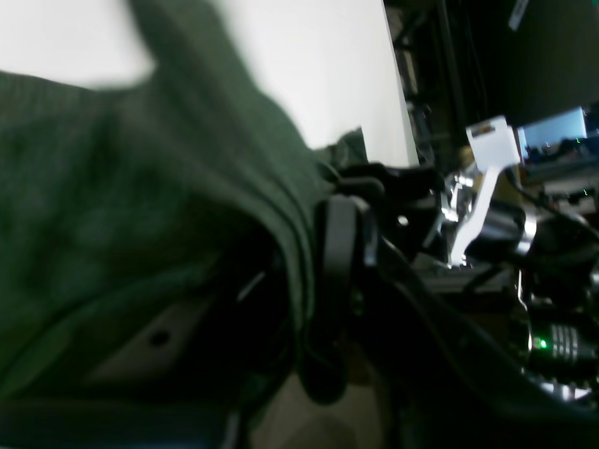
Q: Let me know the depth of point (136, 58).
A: ~206 mm
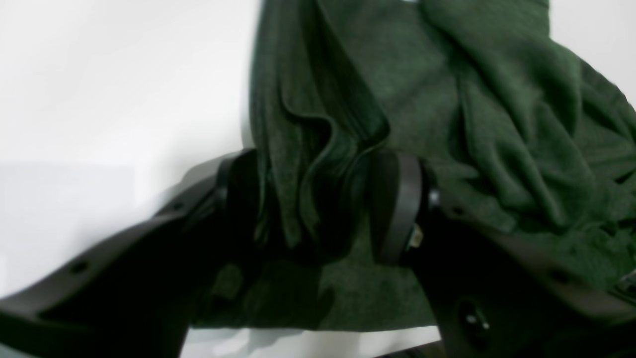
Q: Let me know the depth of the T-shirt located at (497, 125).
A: ~135 mm
